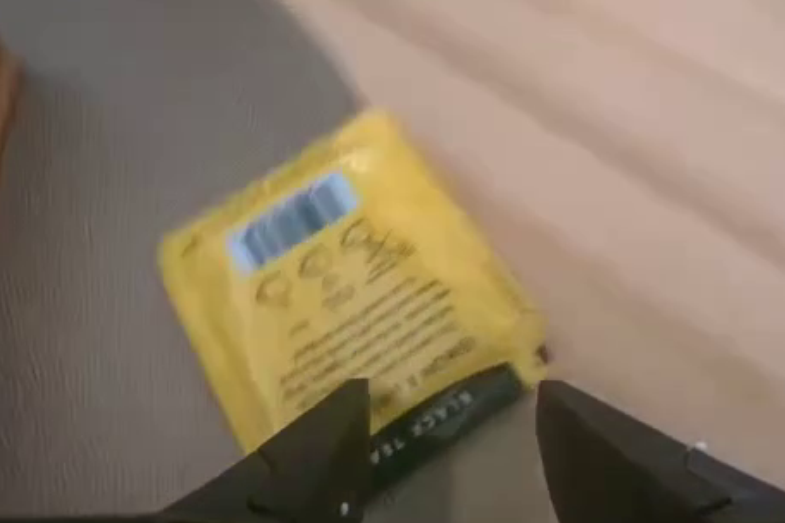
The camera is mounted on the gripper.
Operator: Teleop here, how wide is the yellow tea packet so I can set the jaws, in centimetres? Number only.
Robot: 6.7
